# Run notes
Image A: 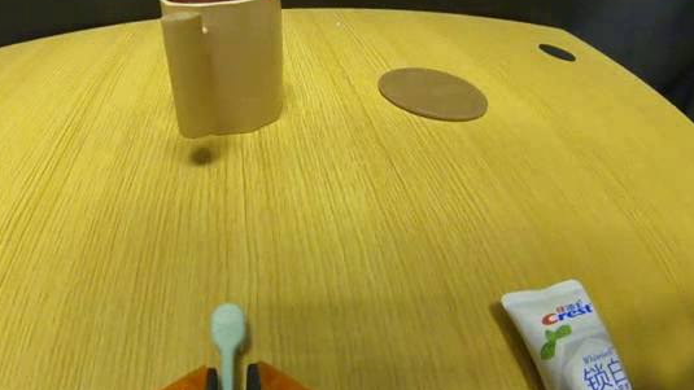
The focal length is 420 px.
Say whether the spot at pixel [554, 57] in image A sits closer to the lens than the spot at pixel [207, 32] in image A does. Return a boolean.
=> false
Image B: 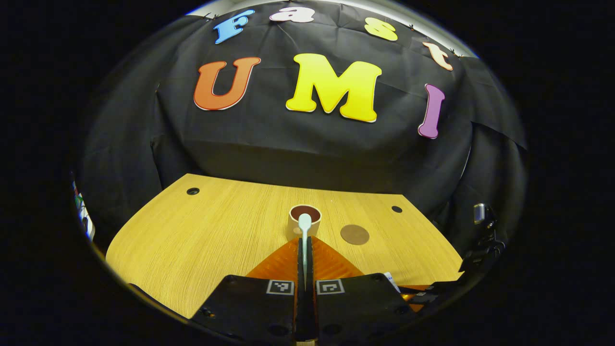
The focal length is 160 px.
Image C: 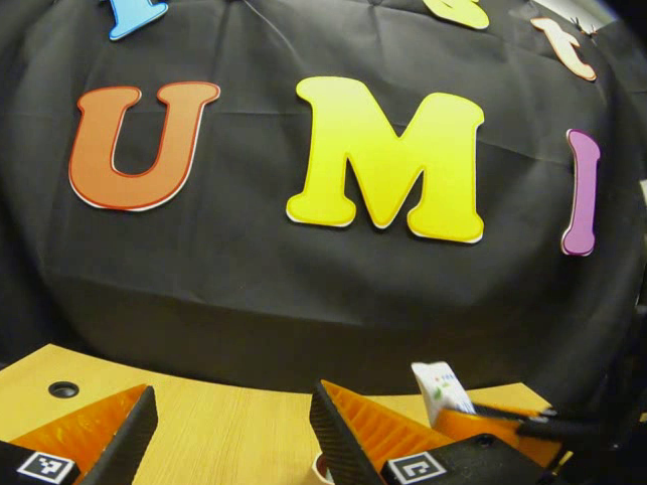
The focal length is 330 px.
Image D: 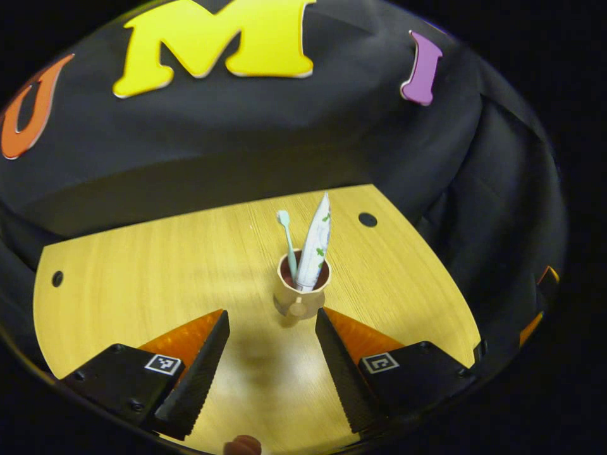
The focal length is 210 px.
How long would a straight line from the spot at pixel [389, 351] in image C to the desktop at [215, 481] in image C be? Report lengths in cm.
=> ~34.2 centimeters
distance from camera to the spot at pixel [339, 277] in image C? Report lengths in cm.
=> ~47.8 centimeters
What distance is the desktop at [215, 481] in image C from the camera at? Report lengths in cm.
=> ~24.3 centimeters
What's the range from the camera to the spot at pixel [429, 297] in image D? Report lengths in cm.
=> ~38.1 centimeters
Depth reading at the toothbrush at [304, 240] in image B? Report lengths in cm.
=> ~13.3 centimeters
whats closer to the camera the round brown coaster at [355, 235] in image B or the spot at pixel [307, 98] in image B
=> the round brown coaster at [355, 235] in image B
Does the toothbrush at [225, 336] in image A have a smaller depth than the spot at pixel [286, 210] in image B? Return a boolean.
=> true
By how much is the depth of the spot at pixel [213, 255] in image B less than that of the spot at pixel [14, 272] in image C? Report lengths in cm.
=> 14.8 centimeters
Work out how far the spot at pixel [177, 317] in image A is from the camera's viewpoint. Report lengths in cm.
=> ~14.6 centimeters
